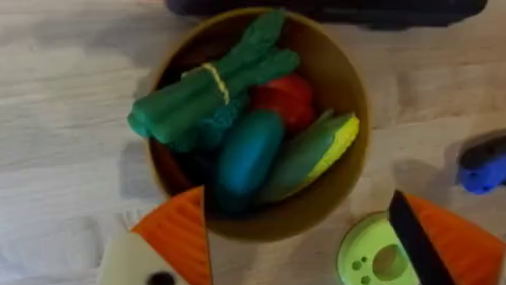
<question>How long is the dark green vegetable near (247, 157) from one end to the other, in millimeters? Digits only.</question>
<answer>73</answer>
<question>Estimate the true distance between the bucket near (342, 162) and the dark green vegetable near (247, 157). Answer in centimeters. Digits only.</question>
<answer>6.7</answer>
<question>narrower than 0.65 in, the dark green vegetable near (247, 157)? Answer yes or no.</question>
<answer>no</answer>
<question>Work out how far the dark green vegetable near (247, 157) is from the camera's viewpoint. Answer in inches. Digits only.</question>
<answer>9.2</answer>
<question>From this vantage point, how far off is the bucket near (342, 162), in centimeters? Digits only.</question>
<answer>25.1</answer>
